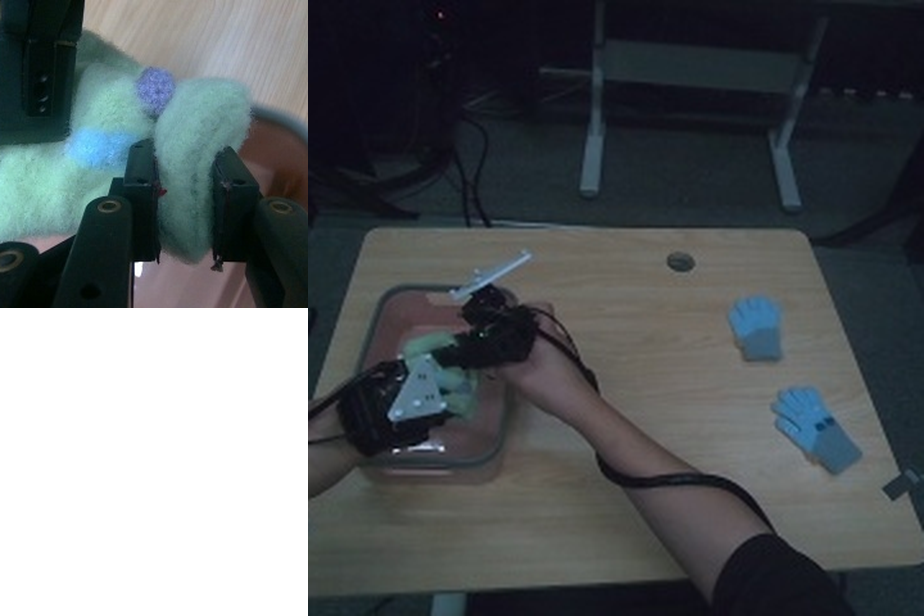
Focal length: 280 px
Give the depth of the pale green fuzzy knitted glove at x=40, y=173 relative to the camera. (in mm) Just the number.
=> 105
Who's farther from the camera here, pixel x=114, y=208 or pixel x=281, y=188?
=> pixel x=281, y=188
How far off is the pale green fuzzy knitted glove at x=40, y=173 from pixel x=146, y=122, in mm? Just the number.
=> 46
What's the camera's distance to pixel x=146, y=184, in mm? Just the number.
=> 72
